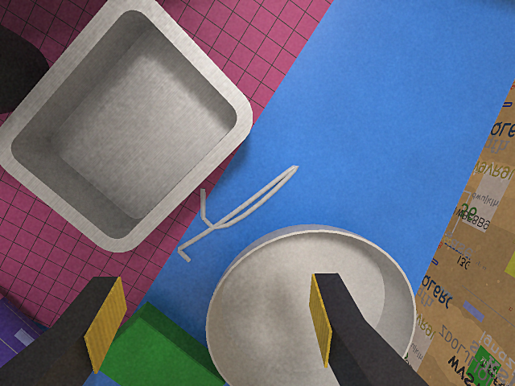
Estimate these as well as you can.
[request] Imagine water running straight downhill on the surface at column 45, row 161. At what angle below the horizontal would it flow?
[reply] 90 deg
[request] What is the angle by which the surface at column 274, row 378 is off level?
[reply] 71 deg
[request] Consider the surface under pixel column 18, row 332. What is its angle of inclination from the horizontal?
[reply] 84 deg
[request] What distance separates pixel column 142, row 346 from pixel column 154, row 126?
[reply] 14 centimeters
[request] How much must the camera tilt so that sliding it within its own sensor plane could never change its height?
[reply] 15 deg
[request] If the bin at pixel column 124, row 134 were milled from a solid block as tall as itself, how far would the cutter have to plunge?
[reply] 3 centimeters
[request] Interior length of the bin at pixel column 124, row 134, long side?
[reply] 9 centimeters
